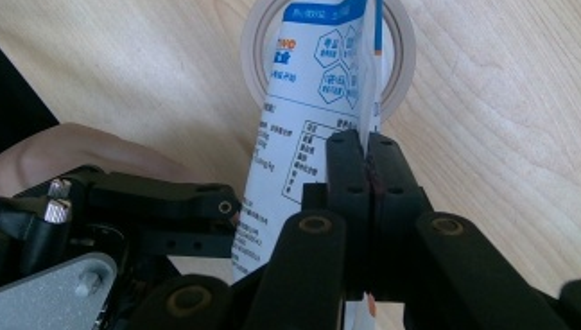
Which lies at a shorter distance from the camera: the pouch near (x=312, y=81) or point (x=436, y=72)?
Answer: The pouch near (x=312, y=81)
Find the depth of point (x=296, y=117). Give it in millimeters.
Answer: Around 147 mm
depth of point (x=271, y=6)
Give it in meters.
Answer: Around 0.171 m
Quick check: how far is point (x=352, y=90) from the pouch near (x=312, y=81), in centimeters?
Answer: Around 1.7 cm
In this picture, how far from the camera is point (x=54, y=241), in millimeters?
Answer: Around 125 mm
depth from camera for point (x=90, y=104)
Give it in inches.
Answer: Around 11.0 in
